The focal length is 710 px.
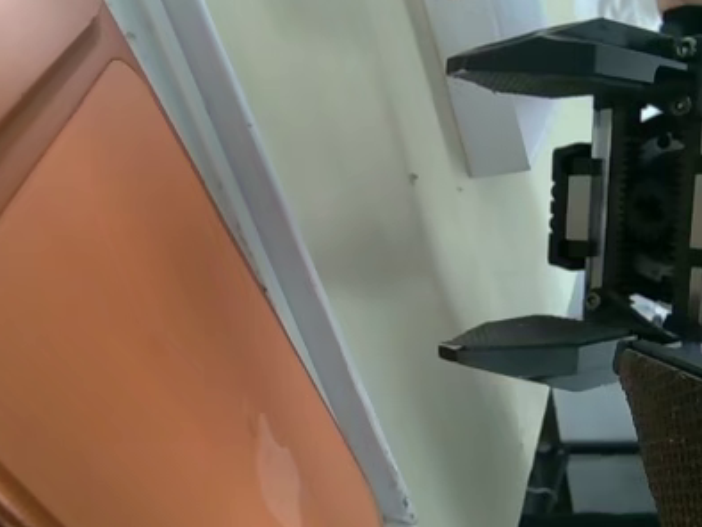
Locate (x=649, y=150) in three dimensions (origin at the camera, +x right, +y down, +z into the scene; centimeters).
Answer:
(8.4, -3.2, 20.5)

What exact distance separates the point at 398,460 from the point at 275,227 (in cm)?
9.4

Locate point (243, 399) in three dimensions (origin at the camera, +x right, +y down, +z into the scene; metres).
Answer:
(-0.015, 0.020, 0.100)

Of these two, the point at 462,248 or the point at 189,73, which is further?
the point at 462,248

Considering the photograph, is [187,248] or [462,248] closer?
[187,248]

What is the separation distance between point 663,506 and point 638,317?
11.9 centimetres

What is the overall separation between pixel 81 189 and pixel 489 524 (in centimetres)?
26.0

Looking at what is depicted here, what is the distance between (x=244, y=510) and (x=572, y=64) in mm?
128

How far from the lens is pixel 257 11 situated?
0.587 feet

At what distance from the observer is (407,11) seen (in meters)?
0.28

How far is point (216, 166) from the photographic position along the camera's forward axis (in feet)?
0.52

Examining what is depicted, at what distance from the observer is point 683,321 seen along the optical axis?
7.40 inches

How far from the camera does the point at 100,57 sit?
8.5cm

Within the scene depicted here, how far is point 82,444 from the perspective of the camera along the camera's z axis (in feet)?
0.20

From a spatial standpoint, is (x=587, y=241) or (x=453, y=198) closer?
(x=587, y=241)

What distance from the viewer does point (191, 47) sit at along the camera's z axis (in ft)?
0.50

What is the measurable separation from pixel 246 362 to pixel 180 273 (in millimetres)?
19

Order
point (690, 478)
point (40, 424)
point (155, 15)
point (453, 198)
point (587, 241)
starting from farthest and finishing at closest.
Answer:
point (453, 198), point (587, 241), point (155, 15), point (690, 478), point (40, 424)

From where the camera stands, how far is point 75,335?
6.6cm

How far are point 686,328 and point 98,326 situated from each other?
0.16 m

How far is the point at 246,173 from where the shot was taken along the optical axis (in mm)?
165

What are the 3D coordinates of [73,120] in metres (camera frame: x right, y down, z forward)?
(-0.030, -0.015, 0.076)

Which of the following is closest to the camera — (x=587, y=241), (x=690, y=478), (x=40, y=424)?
(x=40, y=424)
